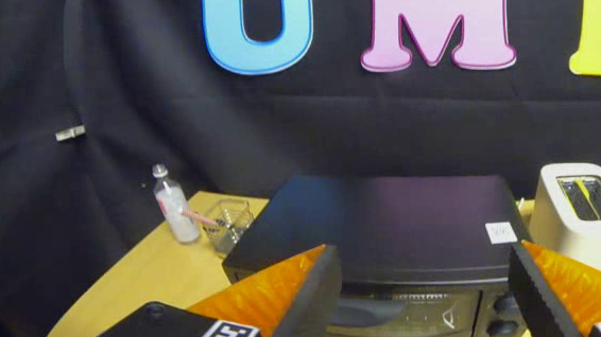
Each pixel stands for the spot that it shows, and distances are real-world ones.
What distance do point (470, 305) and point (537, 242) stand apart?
295 mm

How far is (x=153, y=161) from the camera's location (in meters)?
0.97

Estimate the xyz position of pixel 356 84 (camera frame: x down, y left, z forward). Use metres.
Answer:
(-0.215, -0.120, 0.747)

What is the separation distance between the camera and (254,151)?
892 millimetres

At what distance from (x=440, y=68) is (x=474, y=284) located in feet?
1.90

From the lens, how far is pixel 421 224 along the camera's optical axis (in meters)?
0.36

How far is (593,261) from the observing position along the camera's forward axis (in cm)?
33.4

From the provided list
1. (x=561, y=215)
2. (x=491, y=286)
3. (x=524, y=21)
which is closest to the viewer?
(x=491, y=286)

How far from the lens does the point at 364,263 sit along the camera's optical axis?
321mm

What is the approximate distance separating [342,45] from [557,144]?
0.59 metres

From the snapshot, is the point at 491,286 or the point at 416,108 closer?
the point at 491,286

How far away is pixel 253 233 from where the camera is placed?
0.40 m

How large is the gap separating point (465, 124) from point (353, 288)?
1.894 feet

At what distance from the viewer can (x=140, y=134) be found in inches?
37.33

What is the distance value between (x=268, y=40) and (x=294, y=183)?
1.467ft

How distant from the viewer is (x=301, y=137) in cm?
84.3

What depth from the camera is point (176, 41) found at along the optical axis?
822 mm

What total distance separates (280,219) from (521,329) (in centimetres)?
31.0

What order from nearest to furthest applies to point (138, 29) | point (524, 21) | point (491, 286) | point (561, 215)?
point (491, 286), point (561, 215), point (524, 21), point (138, 29)

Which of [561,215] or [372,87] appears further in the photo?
[372,87]

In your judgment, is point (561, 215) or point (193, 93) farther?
point (193, 93)

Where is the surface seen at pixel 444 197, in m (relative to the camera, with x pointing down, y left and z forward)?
(0.045, -0.173, 0.401)

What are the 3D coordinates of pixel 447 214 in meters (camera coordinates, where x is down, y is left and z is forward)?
(0.064, -0.161, 0.367)
